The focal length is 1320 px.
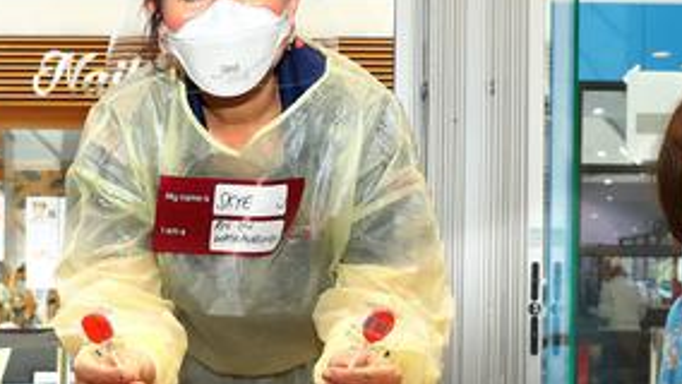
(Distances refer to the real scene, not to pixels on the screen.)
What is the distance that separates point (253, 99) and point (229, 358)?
1.23 ft

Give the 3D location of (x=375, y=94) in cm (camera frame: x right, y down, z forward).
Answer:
(5, -14, 188)

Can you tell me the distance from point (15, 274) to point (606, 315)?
675cm

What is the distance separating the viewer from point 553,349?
3.87 m

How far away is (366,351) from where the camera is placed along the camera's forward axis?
1623 millimetres

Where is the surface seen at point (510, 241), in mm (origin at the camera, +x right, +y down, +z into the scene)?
(549, 162, 4392)

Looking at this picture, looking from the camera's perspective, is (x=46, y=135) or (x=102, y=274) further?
(x=46, y=135)

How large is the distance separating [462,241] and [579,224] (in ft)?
4.92

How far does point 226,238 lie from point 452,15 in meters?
2.76

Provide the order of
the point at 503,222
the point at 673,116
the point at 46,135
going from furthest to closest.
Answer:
the point at 46,135
the point at 503,222
the point at 673,116

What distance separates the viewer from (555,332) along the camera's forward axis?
405 cm

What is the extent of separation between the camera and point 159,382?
5.43ft

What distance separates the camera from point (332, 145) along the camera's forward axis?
6.05 ft

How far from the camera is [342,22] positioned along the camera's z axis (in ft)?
28.3

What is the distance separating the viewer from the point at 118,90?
6.27ft

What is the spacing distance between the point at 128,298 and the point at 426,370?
405 mm

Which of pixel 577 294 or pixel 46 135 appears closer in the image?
pixel 577 294

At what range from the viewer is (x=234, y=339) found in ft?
6.13

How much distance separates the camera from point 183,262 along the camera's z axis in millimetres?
1819

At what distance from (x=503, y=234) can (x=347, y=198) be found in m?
2.61

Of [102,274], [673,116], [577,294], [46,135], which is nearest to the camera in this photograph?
[673,116]

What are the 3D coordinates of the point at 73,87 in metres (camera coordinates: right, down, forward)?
(-1.83, -0.72, 8.95)

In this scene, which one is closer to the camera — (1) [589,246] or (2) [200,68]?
(2) [200,68]
